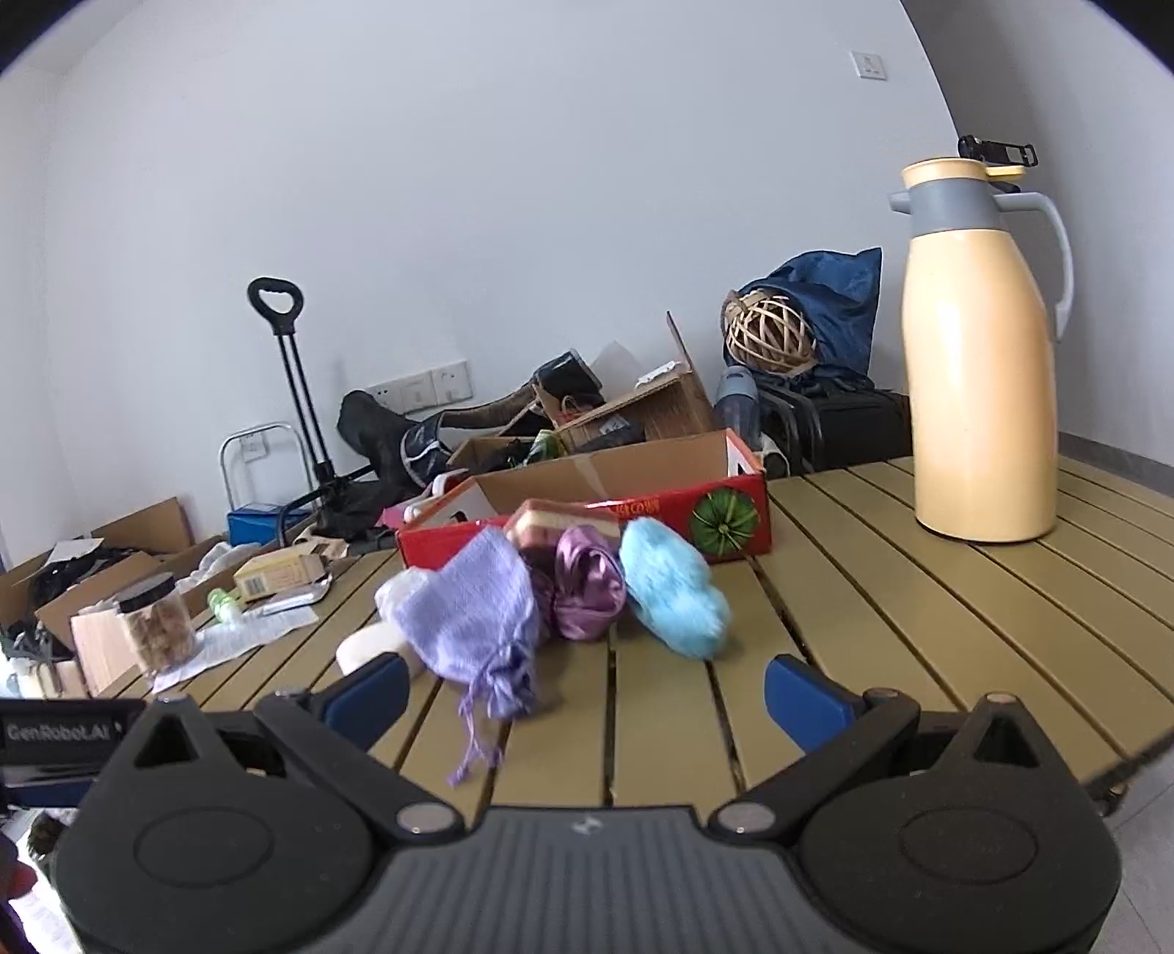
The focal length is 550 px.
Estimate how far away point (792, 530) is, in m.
0.495
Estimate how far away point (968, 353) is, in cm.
32.9
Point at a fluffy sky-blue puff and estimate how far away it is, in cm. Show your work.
Location: (672, 595)
Edges: (634, 520), (709, 659)
Size in the image = √((709 - 634)² + (659 - 520)²) = 158 px
Real size ≈ 9.7 cm
Distance from the camera = focal length · real size / size in the image = 550 · 9.7 / 158 = 33.8 cm
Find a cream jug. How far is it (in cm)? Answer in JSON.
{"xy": [980, 352], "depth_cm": 32.1}
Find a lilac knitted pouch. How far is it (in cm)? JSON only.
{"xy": [473, 616], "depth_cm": 35.9}
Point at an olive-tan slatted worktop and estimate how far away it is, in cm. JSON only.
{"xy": [843, 587], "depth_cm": 36.8}
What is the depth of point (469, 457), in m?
1.035
